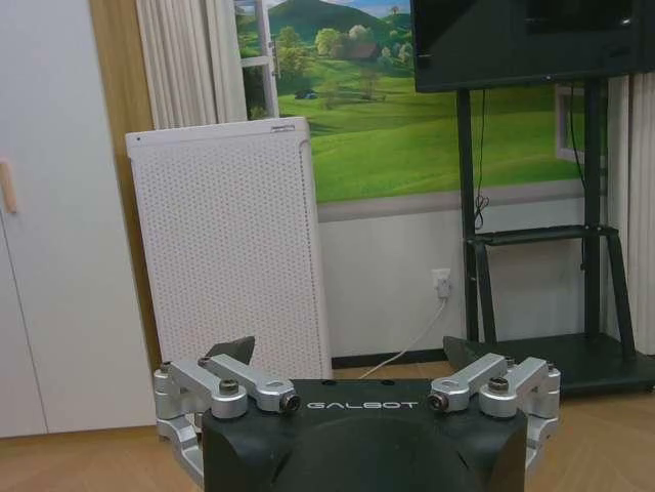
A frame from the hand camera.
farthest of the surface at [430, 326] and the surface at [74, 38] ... surface at [430, 326]
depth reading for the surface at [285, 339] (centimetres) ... 132
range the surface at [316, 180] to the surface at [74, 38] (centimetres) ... 96
